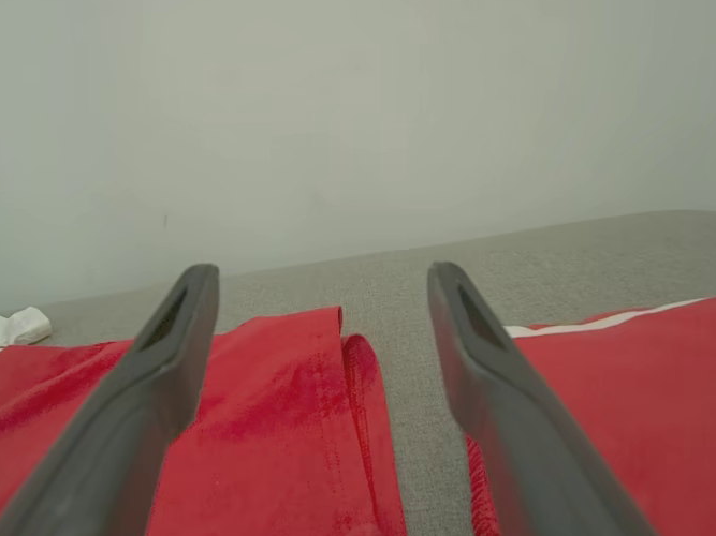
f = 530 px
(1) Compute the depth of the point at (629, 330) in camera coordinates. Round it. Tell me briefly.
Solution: Looks like 26 cm.
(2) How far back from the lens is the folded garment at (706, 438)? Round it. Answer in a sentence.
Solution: That's 21 cm.
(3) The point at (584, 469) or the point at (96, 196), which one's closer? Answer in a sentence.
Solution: The point at (584, 469) is nearer the lens.
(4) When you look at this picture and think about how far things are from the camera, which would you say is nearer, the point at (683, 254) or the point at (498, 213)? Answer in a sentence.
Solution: It's the point at (683, 254).
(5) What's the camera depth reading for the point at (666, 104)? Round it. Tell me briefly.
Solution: Roughly 56 cm from the viewpoint.
